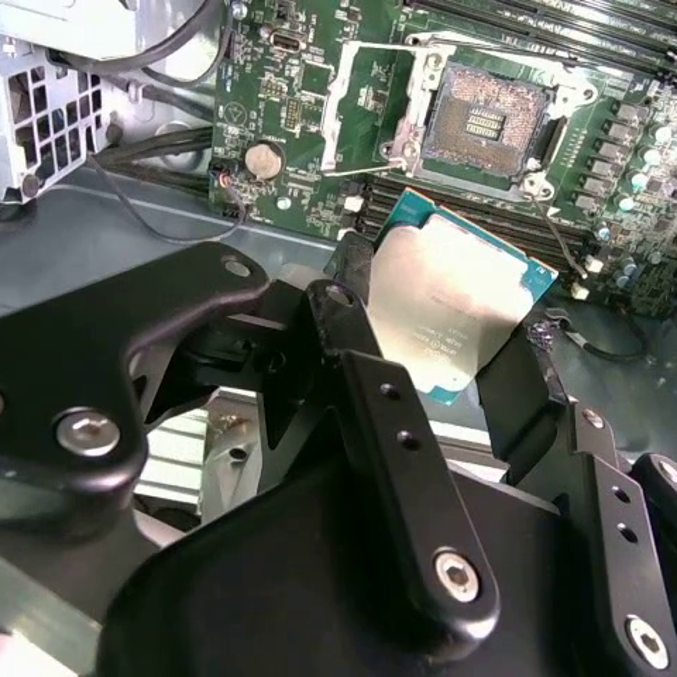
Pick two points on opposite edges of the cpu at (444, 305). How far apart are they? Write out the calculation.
True size ≈ 4.0 cm
Opposite edges: (370, 263), (505, 340)
Size in pixels = √((505 - 370)² + (340 - 263)²) = 155 px
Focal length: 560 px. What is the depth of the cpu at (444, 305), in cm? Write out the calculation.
Depth = focal length × true size / size in pixels = 560 × 4.0 / 155 = 14.5 cm
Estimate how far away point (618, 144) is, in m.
0.301
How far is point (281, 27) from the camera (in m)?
0.276
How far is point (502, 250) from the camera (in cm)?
14.1
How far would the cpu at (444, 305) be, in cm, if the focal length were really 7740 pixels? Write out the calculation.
Depth = focal length × true size / size in pixels = 7740 × 4.0 / 155 = 199.7 cm
